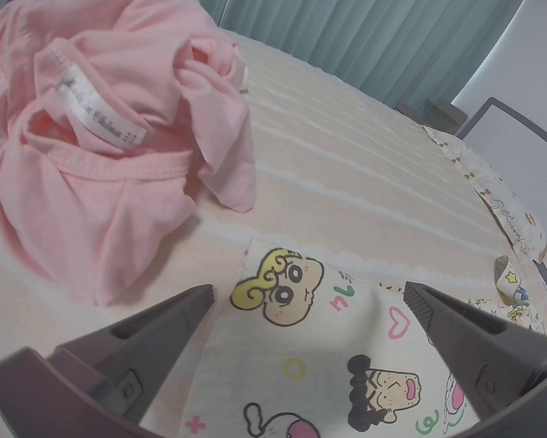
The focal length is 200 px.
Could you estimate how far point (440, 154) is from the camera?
Approx. 60.4 cm

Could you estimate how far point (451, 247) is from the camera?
Approx. 22.2 cm

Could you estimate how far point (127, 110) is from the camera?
Approx. 7.3 cm

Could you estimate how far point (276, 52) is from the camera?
Approx. 66.4 cm

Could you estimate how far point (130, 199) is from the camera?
Approx. 8.0 cm

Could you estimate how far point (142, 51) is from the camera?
Approx. 6.6 cm

